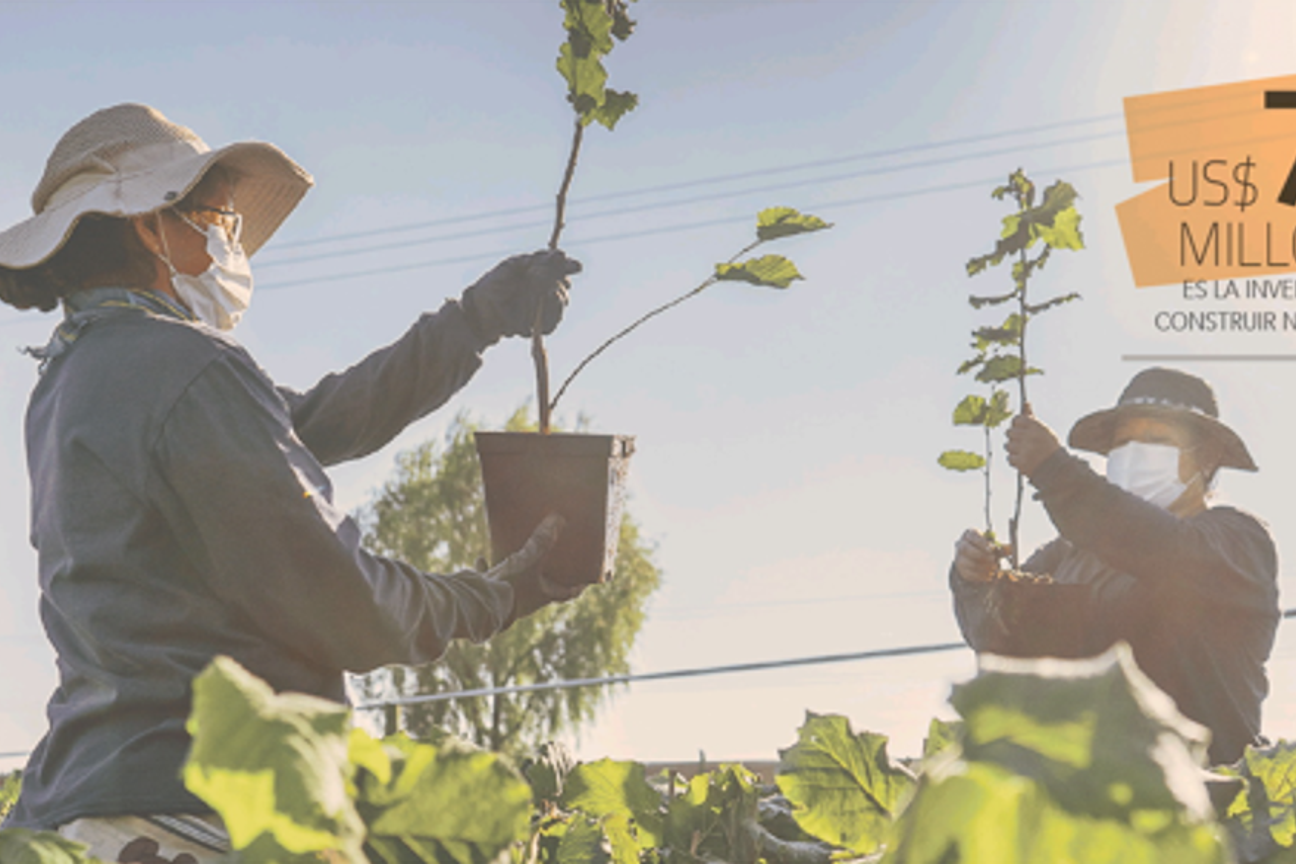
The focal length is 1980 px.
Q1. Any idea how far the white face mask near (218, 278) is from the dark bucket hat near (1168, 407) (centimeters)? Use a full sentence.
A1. The 3D distance between the white face mask near (218, 278) and the dark bucket hat near (1168, 407) comes to 248.5 cm.

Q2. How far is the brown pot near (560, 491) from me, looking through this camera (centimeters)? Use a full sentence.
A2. The depth of the brown pot near (560, 491) is 217.7 cm.

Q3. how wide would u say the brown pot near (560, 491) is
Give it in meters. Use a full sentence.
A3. The brown pot near (560, 491) is approximately 0.191 m in width.

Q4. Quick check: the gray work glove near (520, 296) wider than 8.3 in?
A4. no

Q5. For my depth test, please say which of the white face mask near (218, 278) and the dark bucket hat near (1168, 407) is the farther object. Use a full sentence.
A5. Comparing how far the white face mask near (218, 278) and the dark bucket hat near (1168, 407) are from the camera, the farther is the dark bucket hat.

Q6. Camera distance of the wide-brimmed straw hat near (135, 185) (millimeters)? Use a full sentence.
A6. The depth of the wide-brimmed straw hat near (135, 185) is 2042 mm.

